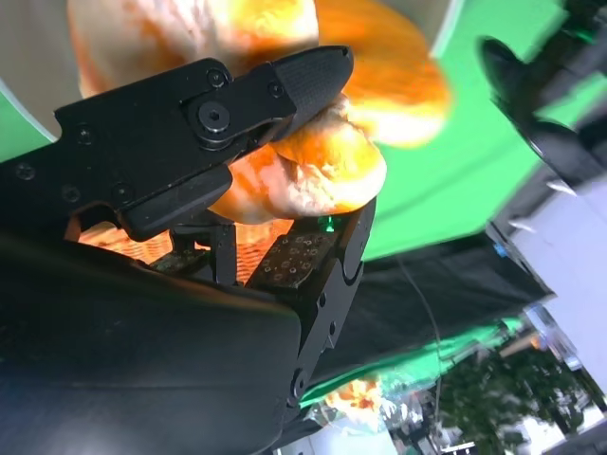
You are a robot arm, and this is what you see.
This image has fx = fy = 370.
Could you tell me how far apart pixel [547, 375] and pixel [437, 218] really are?
[A] 0.755 m [B] 1.345 m [C] 4.274 m [D] 2.398 m
-> [C]
Could you tell me how far apart pixel [554, 253] and pixel [21, 100] really are?
[A] 1.609 m [B] 2.747 m [C] 0.552 m [D] 0.942 m
-> [B]
Could you tell me how far apart pixel [396, 325] and pixel [445, 422] really are?
[A] 3.347 m [B] 5.569 m
-> [A]
I need to know if pixel [437, 218] is closer than 1.3 m to the camera.
[A] Yes [B] No
-> [A]
Can you tell how far pixel [547, 375] is from the camera?
[A] 3.796 m [B] 0.626 m [C] 2.082 m [D] 1.142 m
-> [A]
What distance separates pixel [396, 325] from the camera?
[A] 0.597 m [B] 0.388 m [C] 0.921 m [D] 0.252 m
-> [C]
Depth of pixel [415, 430] from the viewer?
[A] 0.631 m [B] 1.001 m
-> [B]
what is distance of pixel [445, 422] to the camera
[A] 5.961 m [B] 3.590 m
-> [B]
